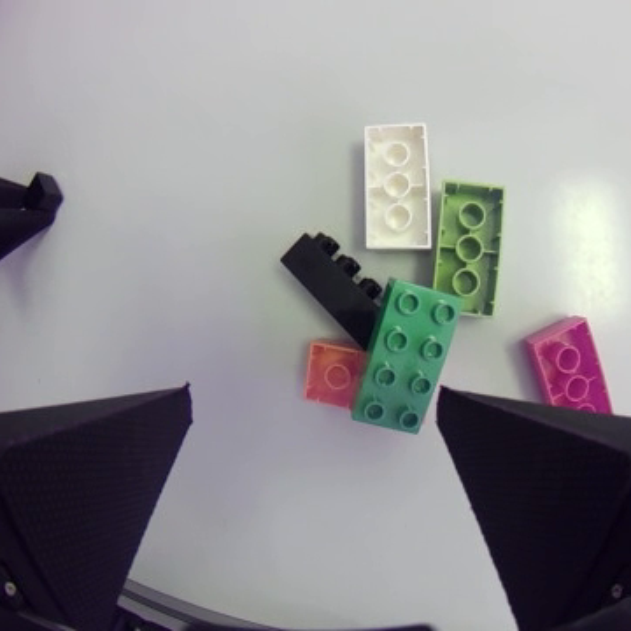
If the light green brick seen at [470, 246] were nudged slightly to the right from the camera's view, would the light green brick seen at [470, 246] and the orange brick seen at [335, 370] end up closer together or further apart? further apart
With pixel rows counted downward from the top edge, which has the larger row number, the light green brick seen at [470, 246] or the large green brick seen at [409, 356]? the large green brick
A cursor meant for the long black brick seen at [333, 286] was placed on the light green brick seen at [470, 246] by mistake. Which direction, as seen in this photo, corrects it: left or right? left
